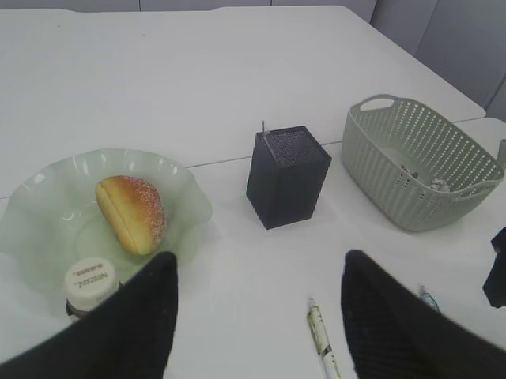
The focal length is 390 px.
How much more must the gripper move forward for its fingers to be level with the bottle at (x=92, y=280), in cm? 10.7 cm.
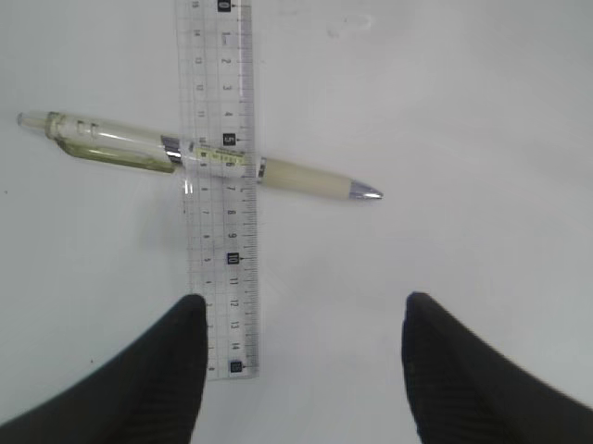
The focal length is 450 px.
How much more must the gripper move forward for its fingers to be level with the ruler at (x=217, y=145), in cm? 8.1 cm.
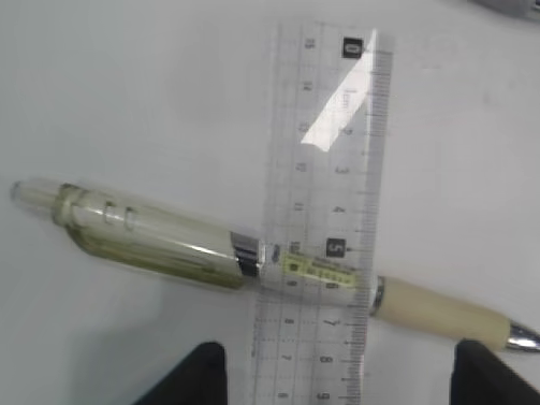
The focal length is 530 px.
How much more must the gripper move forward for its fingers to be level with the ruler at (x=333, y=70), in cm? 4.0 cm.
